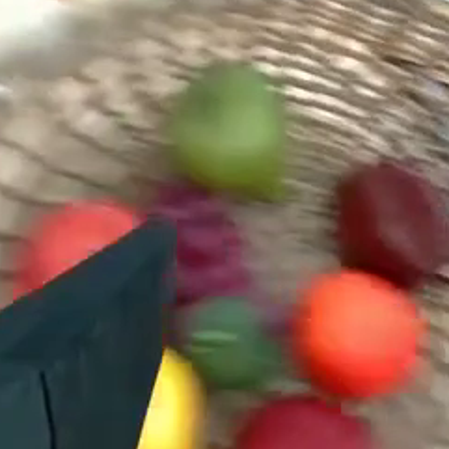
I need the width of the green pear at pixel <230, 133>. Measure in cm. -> 7.1
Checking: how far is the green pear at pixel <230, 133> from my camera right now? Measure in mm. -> 343
